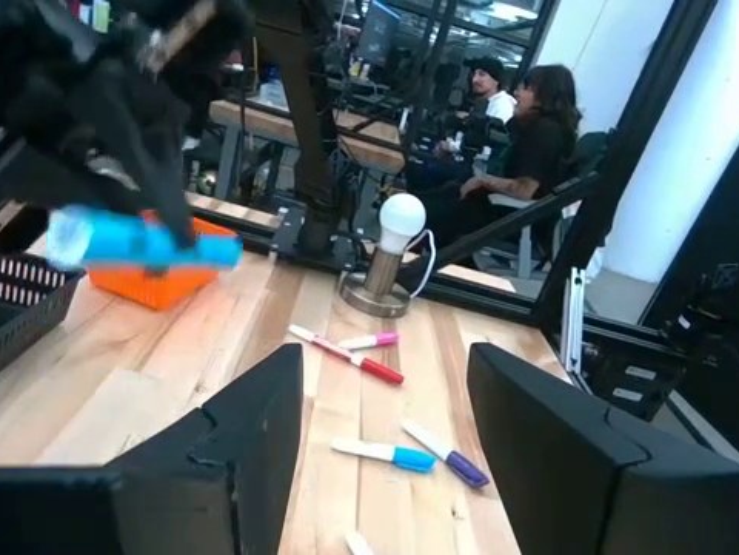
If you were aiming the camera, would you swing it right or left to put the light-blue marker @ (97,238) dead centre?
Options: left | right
left
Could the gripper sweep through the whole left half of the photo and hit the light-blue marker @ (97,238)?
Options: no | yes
yes
